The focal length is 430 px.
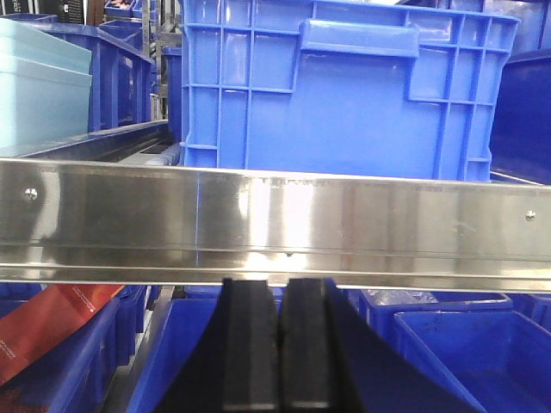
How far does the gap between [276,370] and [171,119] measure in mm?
786

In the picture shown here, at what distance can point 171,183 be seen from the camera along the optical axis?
332mm

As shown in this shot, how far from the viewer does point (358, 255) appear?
364mm

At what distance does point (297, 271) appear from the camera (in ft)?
1.189

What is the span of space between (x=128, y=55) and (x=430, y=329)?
0.864 m

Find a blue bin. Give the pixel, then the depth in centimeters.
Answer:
(344, 95), 39.5 centimeters

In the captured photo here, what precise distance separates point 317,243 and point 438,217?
0.346 feet

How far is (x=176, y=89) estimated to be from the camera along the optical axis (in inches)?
31.33

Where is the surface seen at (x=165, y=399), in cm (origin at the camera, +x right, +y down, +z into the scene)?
(-1.8, 3.4, 7.0)

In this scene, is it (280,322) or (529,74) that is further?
(529,74)

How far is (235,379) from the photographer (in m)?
0.076

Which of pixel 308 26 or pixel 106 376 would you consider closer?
pixel 308 26

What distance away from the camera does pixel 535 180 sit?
1.879 feet

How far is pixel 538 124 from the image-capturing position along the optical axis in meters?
0.561

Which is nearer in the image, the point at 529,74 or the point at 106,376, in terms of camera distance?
the point at 529,74

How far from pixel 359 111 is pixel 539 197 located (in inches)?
6.73

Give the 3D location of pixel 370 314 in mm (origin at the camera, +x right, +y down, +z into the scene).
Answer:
(221, 287, 1000)

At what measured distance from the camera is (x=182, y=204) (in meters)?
0.337
